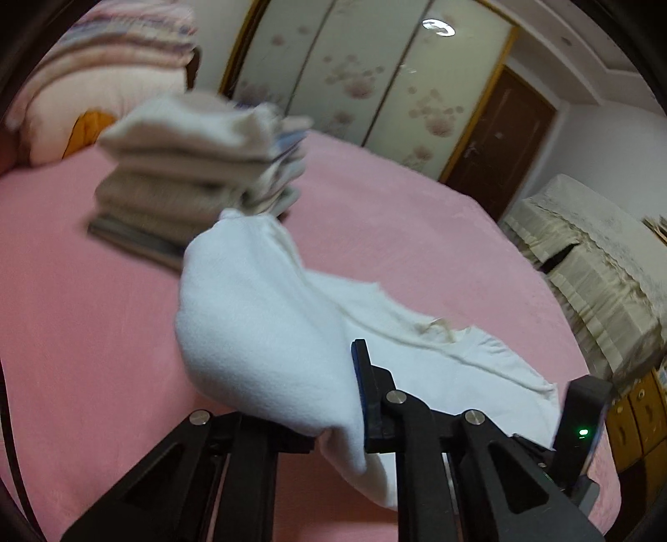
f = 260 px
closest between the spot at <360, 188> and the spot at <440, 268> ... the spot at <440, 268>
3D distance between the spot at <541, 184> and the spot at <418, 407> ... 311.8 centimetres
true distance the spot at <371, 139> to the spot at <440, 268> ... 177.4 centimetres
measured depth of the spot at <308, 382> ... 6.5 centimetres
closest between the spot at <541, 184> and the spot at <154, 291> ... the spot at <154, 291>
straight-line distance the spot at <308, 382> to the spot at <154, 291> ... 21.8 centimetres
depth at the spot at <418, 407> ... 7.1 centimetres
